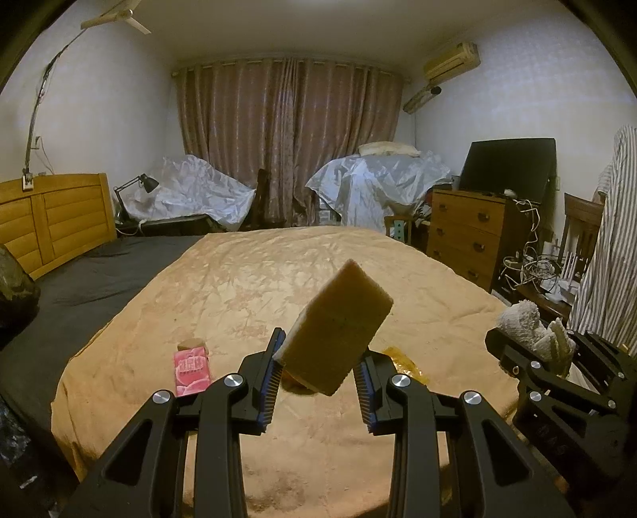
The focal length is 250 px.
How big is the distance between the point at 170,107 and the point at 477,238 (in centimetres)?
336.9

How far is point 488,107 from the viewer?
1.298 metres

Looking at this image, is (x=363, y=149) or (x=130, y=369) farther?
(x=363, y=149)

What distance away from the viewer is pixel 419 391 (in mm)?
67

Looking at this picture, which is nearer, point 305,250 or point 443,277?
point 443,277

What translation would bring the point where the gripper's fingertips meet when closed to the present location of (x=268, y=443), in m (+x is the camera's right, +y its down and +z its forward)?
(-0.064, 0.179, 0.113)

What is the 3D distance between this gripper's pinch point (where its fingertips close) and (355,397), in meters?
0.255

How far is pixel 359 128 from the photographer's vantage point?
8.074 ft

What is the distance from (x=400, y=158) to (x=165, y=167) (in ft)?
7.802

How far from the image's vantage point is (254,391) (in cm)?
7.1

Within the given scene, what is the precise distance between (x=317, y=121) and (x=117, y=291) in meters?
2.529

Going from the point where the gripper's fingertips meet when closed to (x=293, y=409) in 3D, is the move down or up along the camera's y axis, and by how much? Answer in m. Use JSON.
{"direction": "down", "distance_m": 0.160}

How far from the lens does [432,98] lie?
2.001 meters

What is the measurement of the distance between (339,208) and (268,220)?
81.3cm

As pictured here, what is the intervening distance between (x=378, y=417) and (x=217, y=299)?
642 millimetres

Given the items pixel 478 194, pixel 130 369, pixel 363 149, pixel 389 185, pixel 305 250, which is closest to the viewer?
pixel 130 369

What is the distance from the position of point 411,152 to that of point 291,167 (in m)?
1.280

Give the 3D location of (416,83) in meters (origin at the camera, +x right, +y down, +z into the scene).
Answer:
(1.173, -2.288, 2.160)

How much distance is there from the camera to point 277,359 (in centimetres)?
8.3

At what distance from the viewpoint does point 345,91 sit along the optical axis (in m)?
2.262

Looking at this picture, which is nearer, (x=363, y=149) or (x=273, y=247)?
(x=273, y=247)

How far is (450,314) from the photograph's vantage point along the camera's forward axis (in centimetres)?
52.1

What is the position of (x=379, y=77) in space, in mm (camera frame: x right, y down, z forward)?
(727, -2371, 2254)

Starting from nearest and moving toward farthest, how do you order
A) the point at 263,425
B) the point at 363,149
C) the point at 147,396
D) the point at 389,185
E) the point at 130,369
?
the point at 263,425, the point at 147,396, the point at 130,369, the point at 389,185, the point at 363,149

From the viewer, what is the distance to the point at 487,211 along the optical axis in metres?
1.176

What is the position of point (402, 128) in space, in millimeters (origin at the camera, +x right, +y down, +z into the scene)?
(1016, -1744, 2525)

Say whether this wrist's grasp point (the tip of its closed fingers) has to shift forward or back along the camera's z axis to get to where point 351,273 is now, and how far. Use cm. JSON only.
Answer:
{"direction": "back", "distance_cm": 3.8}
